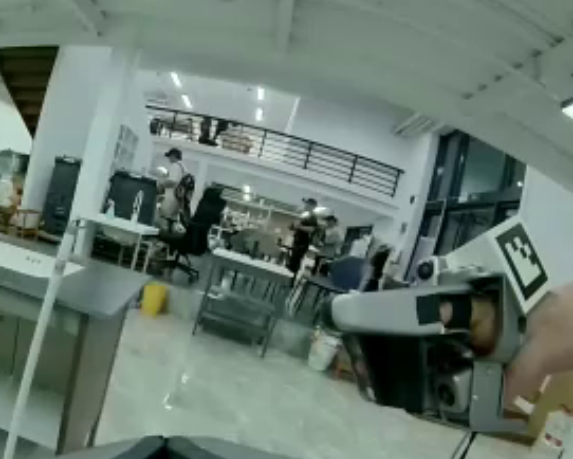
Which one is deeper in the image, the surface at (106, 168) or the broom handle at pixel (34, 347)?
surface at (106, 168)
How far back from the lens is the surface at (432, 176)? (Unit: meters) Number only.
7.854
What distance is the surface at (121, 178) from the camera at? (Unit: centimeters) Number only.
306.6
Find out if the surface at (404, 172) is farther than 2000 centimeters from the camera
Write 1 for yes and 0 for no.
0
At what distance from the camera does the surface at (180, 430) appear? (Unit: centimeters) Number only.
126.6
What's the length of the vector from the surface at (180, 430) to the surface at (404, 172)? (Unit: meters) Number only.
7.707
